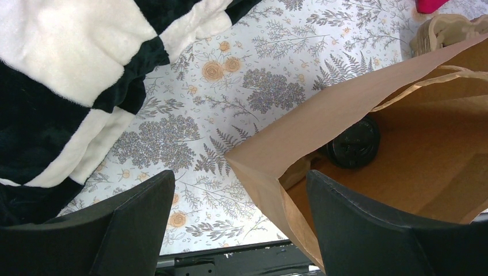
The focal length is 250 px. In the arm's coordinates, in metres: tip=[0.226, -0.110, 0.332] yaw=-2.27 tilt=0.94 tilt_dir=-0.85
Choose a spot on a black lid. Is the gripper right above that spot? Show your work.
Black lid: at (351, 149)
Going straight down, the gripper lands at: (209, 158)
Gap right in the picture ≈ 0.196 m
Gap up in the picture ≈ 0.015 m
Picture right, in the arm's axes = (cos(yaw), sin(yaw)) = (cos(-2.27), sin(-2.27)) = (-0.644, -0.765)
Picture up, in the arm's axes = (-sin(yaw), cos(yaw)) = (0.765, -0.644)
Move = gap right × picture right + gap up × picture up = 0.196 × (-0.644, -0.765) + 0.015 × (0.765, -0.644) = (-0.115, -0.160) m
New position = tip + move = (0.226, -0.110) + (-0.115, -0.160) = (0.111, -0.270) m
Distance to move = √((-0.115)² + (-0.160)²) = 0.197 m
Lined up (within 0.02 m)? 0.197 ≥ 0.02, so no
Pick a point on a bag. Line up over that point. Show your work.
Bag: at (424, 176)
Going straight down, the gripper lands at: (209, 158)
Gap right in the picture ≈ 0.204 m
Gap up in the picture ≈ -0.014 m
Picture right, in the arm's axes = (cos(yaw), sin(yaw)) = (cos(-2.27), sin(-2.27)) = (-0.644, -0.765)
Picture up, in the arm's axes = (-sin(yaw), cos(yaw)) = (0.765, -0.644)
Move = gap right × picture right + gap up × picture up = 0.204 × (-0.644, -0.765) + (-0.014) × (0.765, -0.644) = (-0.142, -0.147) m
New position = tip + move = (0.226, -0.110) + (-0.142, -0.147) = (0.084, -0.257) m
Distance to move = √((-0.142)² + (-0.147)²) = 0.204 m
Lined up already (within 0.02 m)? 0.204 ≥ 0.02, so no
